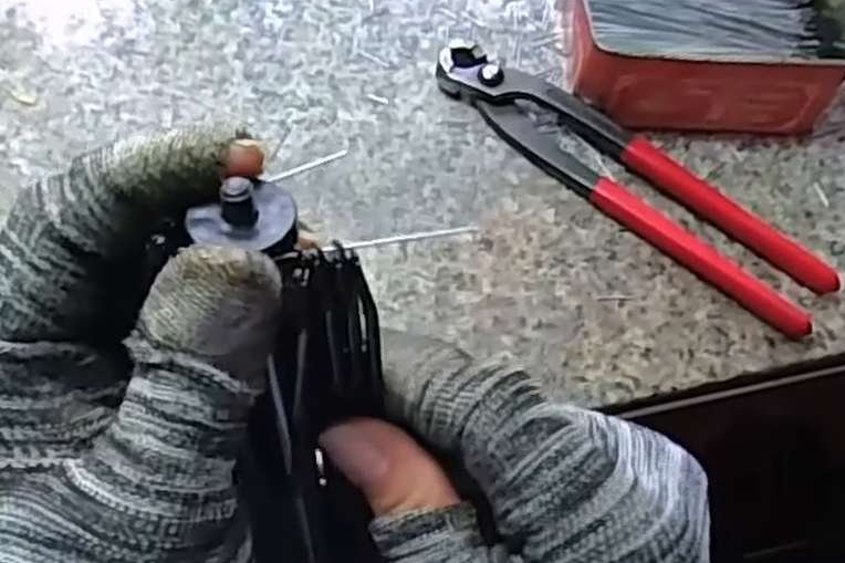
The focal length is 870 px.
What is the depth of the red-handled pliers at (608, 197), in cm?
38.3
